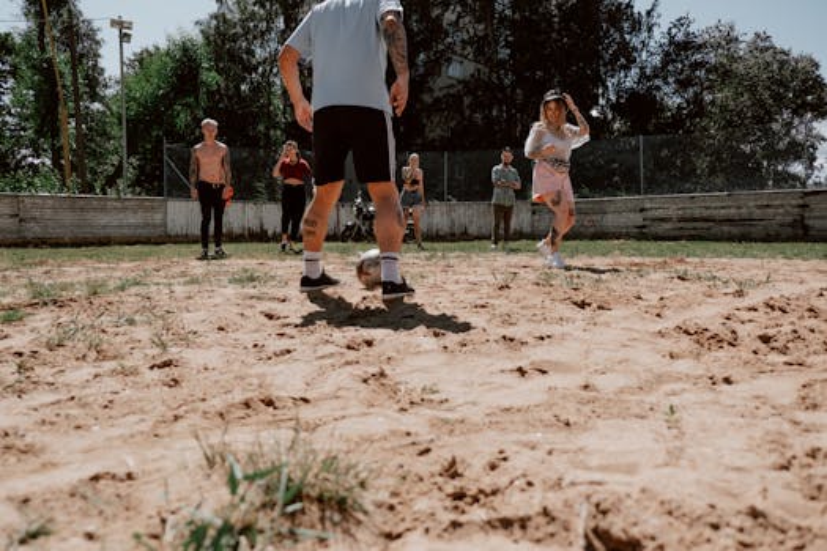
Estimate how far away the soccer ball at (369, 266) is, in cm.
467.2
